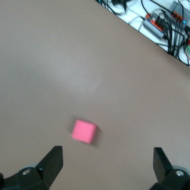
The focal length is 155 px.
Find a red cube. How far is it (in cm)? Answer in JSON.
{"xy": [84, 131], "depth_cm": 50.7}
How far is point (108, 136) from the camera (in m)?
0.560
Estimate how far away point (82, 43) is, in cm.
61.3
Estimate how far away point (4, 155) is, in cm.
55.8
